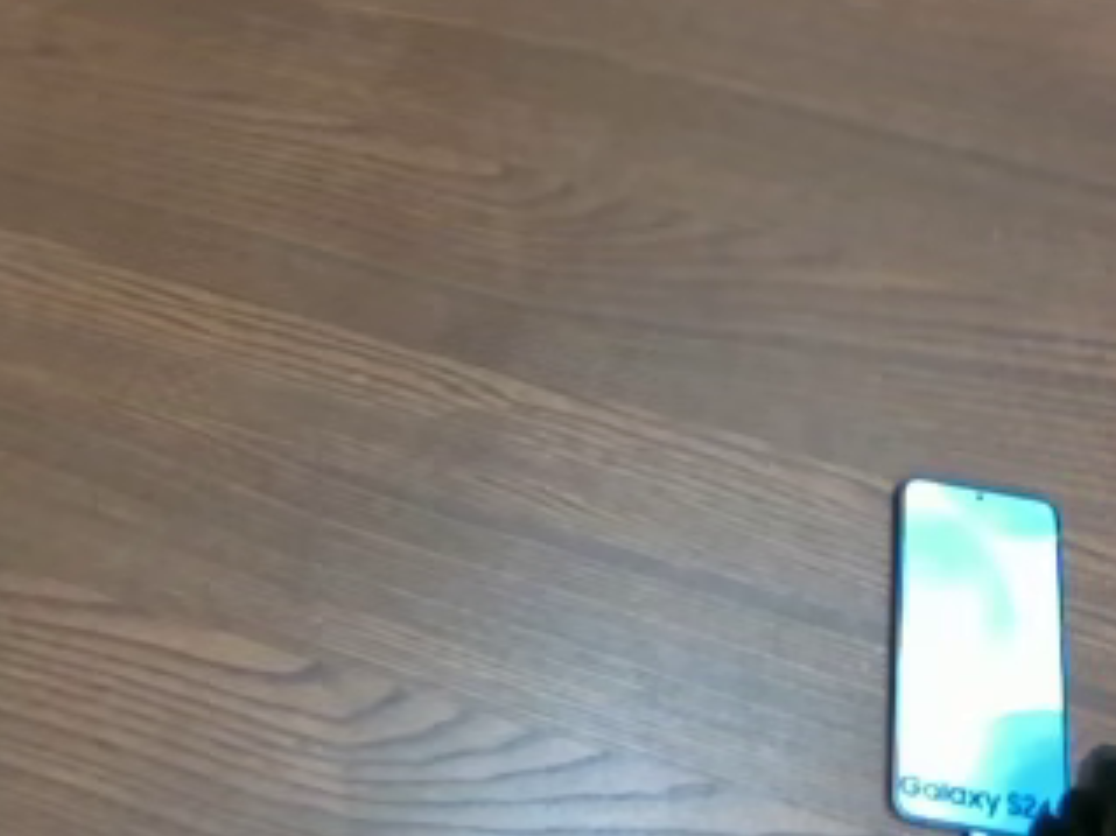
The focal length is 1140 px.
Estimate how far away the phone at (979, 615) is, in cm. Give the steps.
Real size ~ 15.6 cm
Endpoints: (979, 487), (979, 830)
Size in the image = 830 - 487 = 343 px
Distance from the camera = focal length * real size / size in the image = 1140 * 15.6 / 343 = 51.8 cm
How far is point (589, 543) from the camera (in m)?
0.53
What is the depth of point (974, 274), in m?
0.60
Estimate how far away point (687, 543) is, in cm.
53.4
